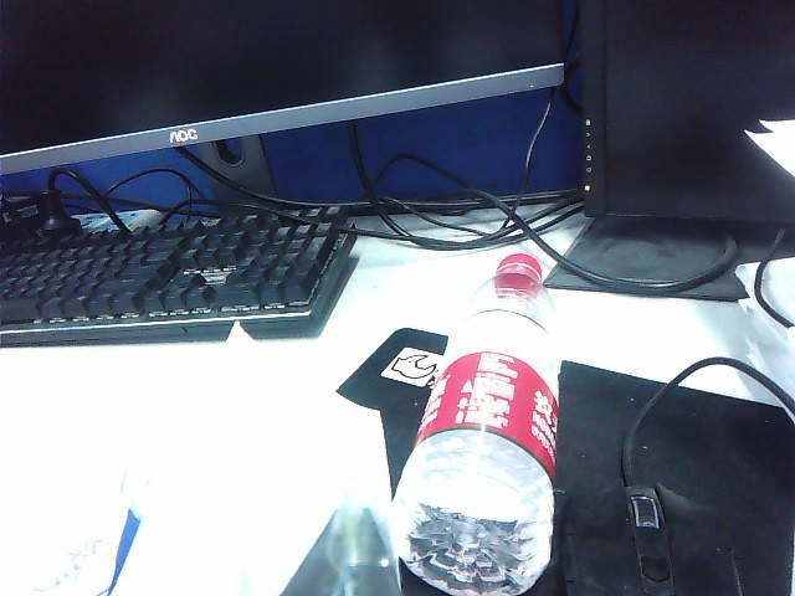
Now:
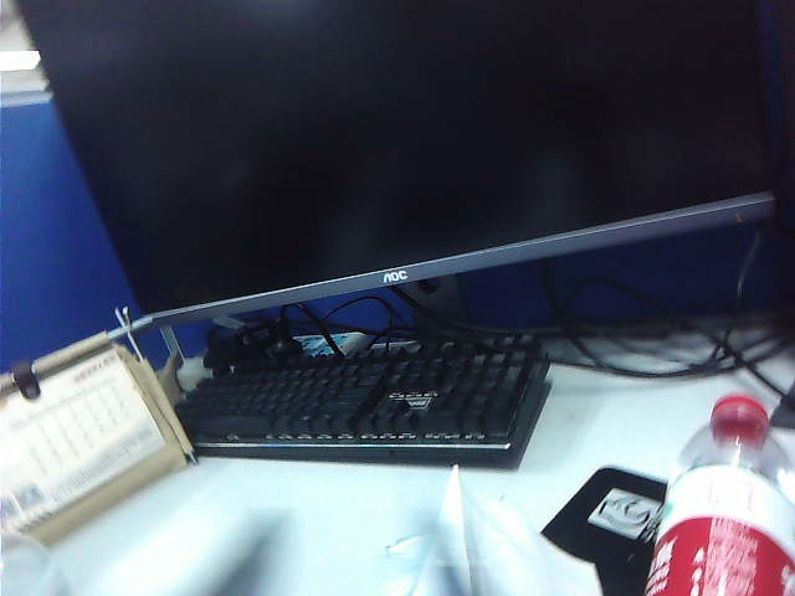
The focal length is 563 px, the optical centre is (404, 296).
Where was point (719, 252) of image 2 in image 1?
[516, 129]
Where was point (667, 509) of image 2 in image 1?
[446, 354]
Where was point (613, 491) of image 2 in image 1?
[406, 348]
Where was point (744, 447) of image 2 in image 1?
[519, 297]
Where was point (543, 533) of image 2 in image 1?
[338, 391]
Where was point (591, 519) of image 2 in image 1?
[384, 374]
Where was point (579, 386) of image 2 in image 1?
[384, 259]
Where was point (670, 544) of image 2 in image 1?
[443, 382]
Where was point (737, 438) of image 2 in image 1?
[513, 290]
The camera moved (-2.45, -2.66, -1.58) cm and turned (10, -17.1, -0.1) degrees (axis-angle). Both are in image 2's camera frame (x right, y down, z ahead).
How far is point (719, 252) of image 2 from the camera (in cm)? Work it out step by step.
Match in image 1: (516, 129)
Lens distortion: small
With the camera's turn undone = (516, 129) rotated by (-10, 17.1, 0.1) degrees = (700, 220)
Disparity in y = 220 - 252 = -32 px
Pixels from centre = 220 - 296 = -76 px
Depth = (focal length × move down - pixels from centre × move ahead) / disparity = (563 × (-2.66) - (-76) × (-1.58)) / (-32) = (-1497.58 - 120.08) / (-32) = -1617.66 / (-32) = 50.6 cm
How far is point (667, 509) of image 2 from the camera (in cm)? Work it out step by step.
Match in image 1: (446, 354)
Lens distortion: small
With the camera's turn undone = (446, 354) rotated by (-10, 17.1, 0.1) degrees = (629, 465)
Disparity in y = 465 - 509 = -44 px
Pixels from centre = 465 - 296 = 169 px
Depth = (focal length × move down - pixels from centre × move ahead) / disparity = (563 × (-2.66) - 169 × (-1.58)) / (-44) = (-1497.58 - (-267.02)) / (-44) = -1230.56 / (-44) = 28.0 cm
